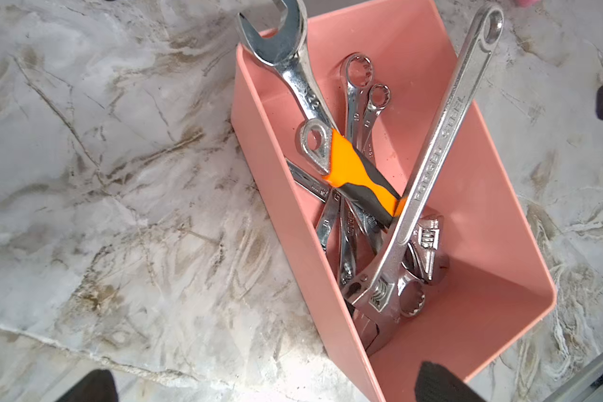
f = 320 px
> How much must you move, and which ways, to put your fingers on the orange-and-black grip in cm? Round it. Positive means left and up and forward.
-5, +1, +12
> Would you say the storage box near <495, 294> is less than 50 cm from the gripper's fingertips? (yes/no)
yes
> Is the large silver wrench near <372, 292> still farther away than 20 cm along the line the tool tip is pointing? (yes/no)
no
